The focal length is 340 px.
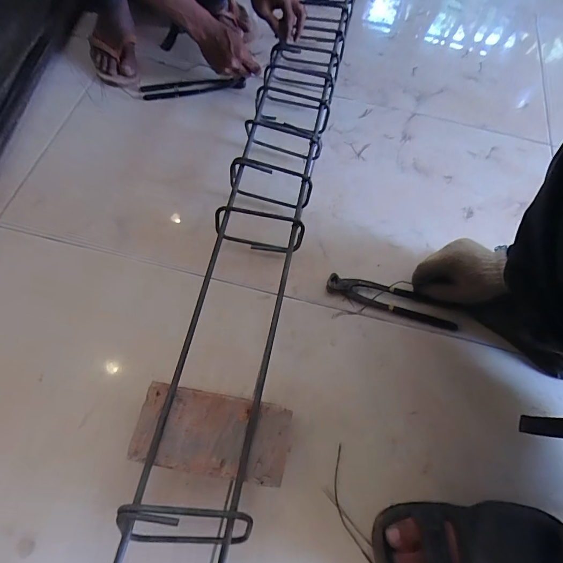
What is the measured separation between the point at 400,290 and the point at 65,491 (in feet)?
1.867

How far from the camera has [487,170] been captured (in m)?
0.766

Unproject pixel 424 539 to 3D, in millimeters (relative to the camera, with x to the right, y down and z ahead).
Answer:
(176, 317, 420)

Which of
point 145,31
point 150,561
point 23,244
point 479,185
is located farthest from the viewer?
point 479,185

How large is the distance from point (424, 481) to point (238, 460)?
10.83 inches

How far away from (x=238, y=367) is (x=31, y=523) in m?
0.315

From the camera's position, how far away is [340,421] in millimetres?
512

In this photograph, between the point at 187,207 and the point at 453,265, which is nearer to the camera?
the point at 453,265

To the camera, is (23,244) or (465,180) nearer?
(23,244)

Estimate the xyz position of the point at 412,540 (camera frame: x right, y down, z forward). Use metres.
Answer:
(0.162, 0.320, 0.423)

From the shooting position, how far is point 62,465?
0.457 meters

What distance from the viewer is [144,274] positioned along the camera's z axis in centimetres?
56.8

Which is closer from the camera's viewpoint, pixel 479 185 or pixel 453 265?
pixel 453 265

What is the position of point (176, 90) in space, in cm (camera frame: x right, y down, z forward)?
(-20.6, -37.2, 66.7)

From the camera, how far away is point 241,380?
20.69 inches

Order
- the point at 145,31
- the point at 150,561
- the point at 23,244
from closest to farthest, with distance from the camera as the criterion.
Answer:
the point at 150,561, the point at 23,244, the point at 145,31

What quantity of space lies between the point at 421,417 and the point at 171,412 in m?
0.364

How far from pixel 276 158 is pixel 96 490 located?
2.019ft

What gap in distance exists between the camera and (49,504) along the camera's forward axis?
0.435 meters

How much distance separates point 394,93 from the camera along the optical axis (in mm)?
875

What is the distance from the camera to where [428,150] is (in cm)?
77.9

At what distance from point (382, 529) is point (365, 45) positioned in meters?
0.801

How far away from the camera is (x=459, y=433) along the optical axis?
0.505 meters
